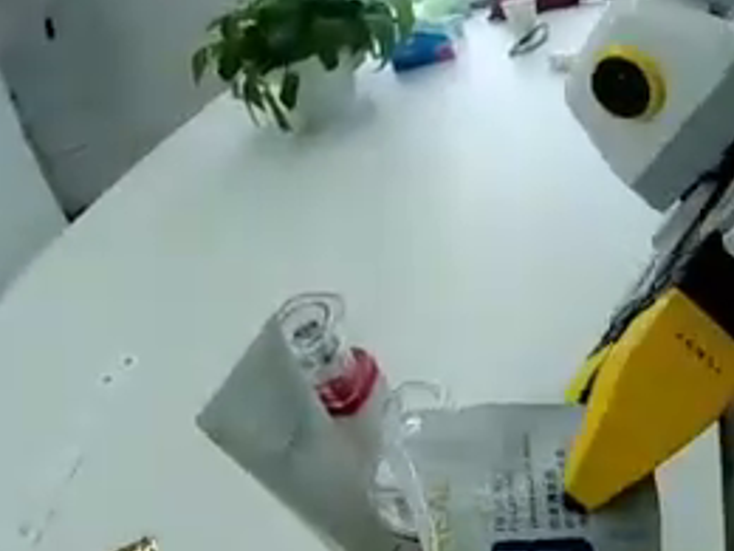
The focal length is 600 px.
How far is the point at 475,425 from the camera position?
125 millimetres

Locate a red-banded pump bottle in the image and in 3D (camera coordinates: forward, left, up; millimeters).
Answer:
[323, 363], at (284, 22, -41)

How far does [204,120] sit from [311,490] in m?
1.361

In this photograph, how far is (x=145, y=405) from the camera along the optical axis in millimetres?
574

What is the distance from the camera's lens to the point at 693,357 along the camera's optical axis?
0.109 metres

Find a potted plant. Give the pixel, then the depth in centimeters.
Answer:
[295,18], 92.0 centimeters

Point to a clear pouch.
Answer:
(526,541)

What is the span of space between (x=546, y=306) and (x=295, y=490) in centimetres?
29.6

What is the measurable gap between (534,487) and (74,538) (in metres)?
0.504

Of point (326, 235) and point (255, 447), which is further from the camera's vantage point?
point (326, 235)

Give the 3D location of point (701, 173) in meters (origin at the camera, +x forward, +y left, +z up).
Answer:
(0.179, -0.112, 0.036)

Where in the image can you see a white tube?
(261,447)

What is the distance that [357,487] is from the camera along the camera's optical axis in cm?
28.5

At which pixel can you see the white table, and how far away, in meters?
(182, 272), 0.781 meters

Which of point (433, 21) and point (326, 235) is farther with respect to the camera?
point (433, 21)

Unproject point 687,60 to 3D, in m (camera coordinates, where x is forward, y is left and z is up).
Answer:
(0.158, -0.096, 0.069)

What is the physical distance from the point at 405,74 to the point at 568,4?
501 mm

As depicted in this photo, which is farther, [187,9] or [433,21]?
[187,9]

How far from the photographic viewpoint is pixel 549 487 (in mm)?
112

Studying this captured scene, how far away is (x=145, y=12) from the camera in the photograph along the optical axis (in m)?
2.737

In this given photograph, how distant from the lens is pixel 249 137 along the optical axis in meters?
1.174

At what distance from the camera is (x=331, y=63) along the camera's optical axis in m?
0.970
